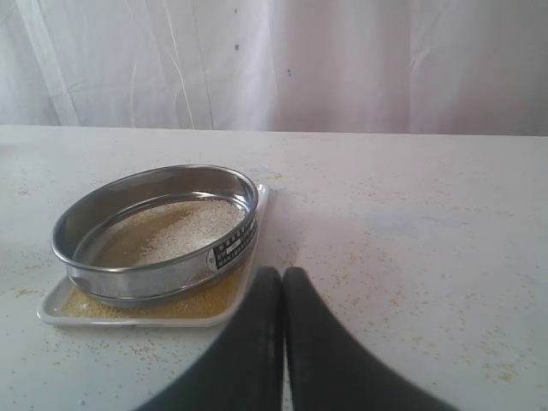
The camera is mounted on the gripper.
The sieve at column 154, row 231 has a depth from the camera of 19.5 inches.
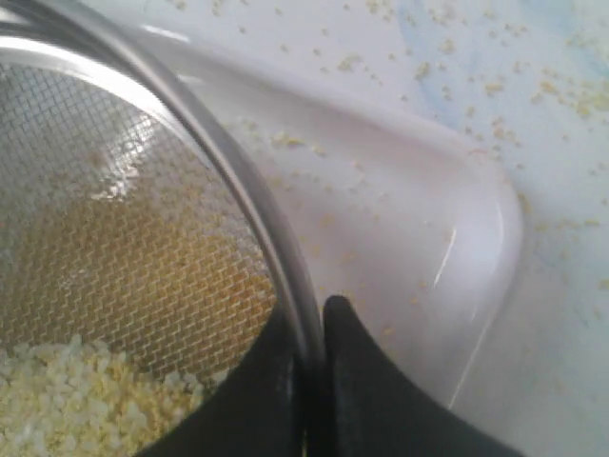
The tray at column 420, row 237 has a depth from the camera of 5.6 inches.
